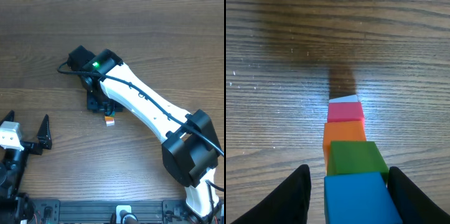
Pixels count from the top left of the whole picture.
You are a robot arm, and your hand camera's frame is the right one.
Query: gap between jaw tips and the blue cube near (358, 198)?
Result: The blue cube near (358, 198) is 2.2 cm away.
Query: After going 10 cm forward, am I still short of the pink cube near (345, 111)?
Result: No
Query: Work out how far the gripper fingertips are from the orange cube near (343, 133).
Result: About 3.3 cm from the orange cube near (343, 133).
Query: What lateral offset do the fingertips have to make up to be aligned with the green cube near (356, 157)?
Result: Just about 0.3 cm right.
